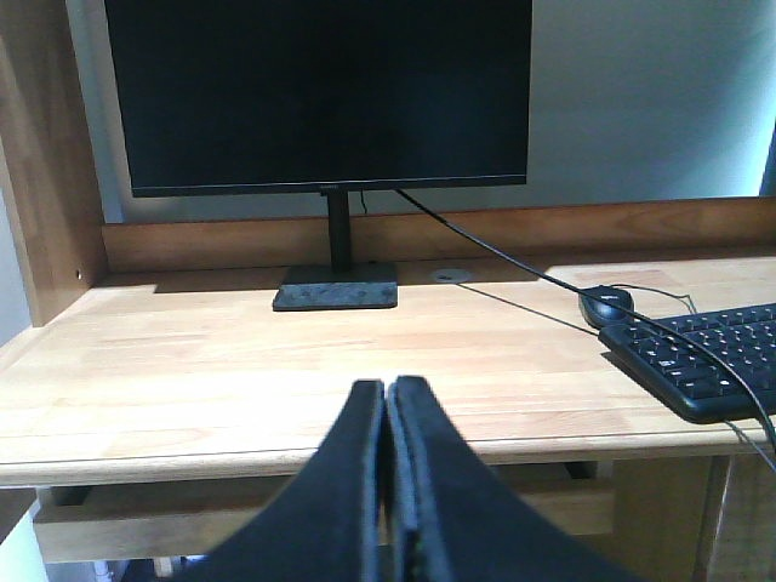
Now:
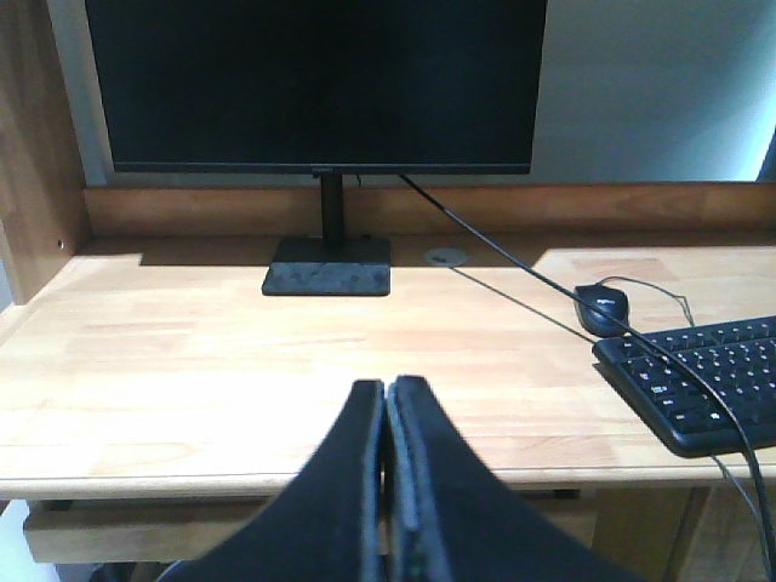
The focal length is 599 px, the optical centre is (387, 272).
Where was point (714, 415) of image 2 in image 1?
[724, 382]
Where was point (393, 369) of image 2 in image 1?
[402, 365]
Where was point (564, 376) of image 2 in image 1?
[572, 364]
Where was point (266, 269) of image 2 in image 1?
[276, 291]
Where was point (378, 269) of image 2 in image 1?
[386, 286]
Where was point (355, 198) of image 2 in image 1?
[362, 226]
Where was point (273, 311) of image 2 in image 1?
[283, 322]
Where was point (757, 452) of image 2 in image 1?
[770, 416]
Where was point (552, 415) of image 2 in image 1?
[562, 394]
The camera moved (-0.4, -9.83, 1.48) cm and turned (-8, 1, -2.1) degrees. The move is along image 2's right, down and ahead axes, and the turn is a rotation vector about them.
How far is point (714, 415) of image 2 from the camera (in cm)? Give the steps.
Same point in image 1: (724, 382)
Lens distortion: small
Corrected for the turn = (724, 382) rotated by (8, -1, 2.1) degrees = (702, 308)
Parallax in y = 308 − 415 = -107 px
Pixels from centre = 308 − 272 = 36 px
Depth = (focal length × move down − pixels from centre × move ahead) / parallax = (599 × (-9.83) − 36 × 1.48) / (-107) = (-5888.17 − 53.28) / (-107) = -5941.45 / (-107) = 55.5 cm
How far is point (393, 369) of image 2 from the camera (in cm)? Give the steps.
Same point in image 1: (402, 365)
Lens distortion: small
Corrected for the turn = (402, 365) rotated by (8, -1, 2.1) degrees = (390, 281)
Parallax in y = 281 − 369 = -88 px
Pixels from centre = 281 − 272 = 9 px
Depth = (focal length × move down − pixels from centre × move ahead) / parallax = (599 × (-9.83) − 9 × 1.48) / (-88) = (-5888.17 − 13.32) / (-88) = -5901.49 / (-88) = 67.1 cm
